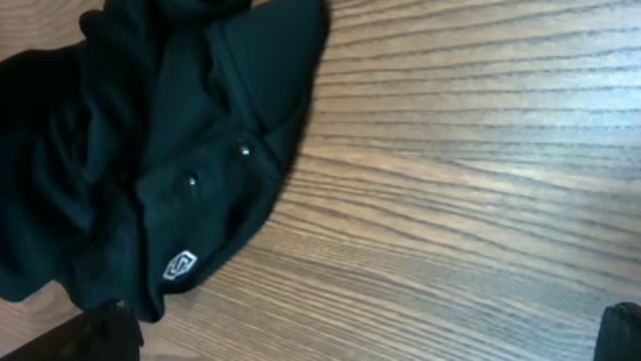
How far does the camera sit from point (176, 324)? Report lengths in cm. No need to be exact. 42 centimetres
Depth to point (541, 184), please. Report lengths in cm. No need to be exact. 25 centimetres
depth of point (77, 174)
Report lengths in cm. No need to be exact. 35 centimetres
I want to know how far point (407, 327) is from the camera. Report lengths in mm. 303 millimetres
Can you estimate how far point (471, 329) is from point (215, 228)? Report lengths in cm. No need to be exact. 17 centimetres
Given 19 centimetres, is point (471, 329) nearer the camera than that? Nope
